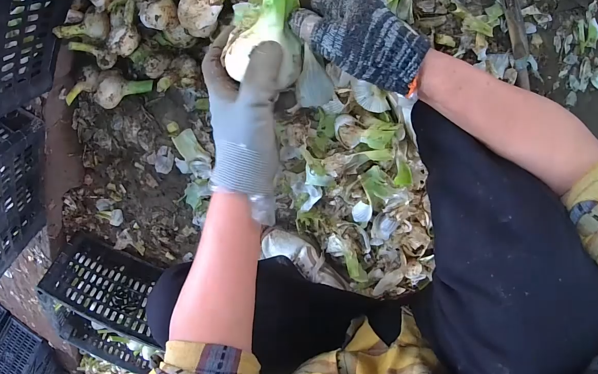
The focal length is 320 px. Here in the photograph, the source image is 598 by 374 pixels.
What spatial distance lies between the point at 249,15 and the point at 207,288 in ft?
0.784

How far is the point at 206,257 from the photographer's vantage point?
257 millimetres

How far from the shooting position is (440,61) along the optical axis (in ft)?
0.668

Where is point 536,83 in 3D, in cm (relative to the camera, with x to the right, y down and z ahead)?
(46.1, -18.8, 45.8)

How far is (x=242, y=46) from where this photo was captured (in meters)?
0.237

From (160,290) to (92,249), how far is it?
1.825ft

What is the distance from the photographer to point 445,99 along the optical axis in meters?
0.216

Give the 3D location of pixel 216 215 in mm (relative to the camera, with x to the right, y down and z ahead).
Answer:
(-67, 24, 255)

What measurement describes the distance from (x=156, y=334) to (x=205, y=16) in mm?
387

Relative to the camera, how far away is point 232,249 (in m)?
0.260

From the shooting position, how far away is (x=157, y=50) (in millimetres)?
419

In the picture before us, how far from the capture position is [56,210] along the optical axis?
61.8 cm

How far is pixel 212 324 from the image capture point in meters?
0.251

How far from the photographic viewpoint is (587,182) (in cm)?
16.1

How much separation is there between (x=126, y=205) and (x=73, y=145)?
191mm

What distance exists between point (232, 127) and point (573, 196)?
273 millimetres

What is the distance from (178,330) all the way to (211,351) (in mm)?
41

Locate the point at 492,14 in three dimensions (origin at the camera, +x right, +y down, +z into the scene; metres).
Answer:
(0.325, -0.278, 0.395)
